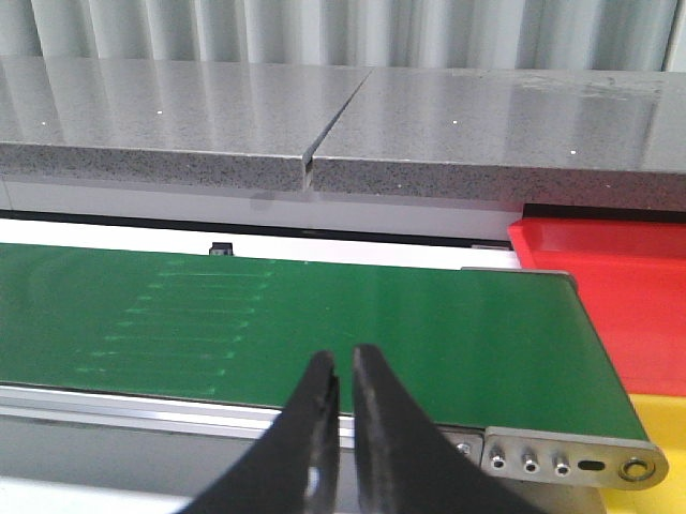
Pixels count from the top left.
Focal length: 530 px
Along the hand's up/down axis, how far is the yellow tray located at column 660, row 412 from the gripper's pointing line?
down: 13.7 cm
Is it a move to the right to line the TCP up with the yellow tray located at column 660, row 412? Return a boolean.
true
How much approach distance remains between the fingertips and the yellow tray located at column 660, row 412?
16.8 cm
